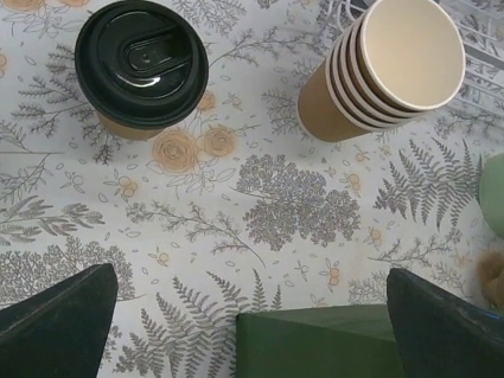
If x increases rightward in the image, is the image x of the lid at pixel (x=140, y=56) minus the image x of the paper cup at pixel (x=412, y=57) negative or positive?
Negative.
Hauling the lid over to the paper cup, which side of the lid is the trailing side, left or right?
Left.
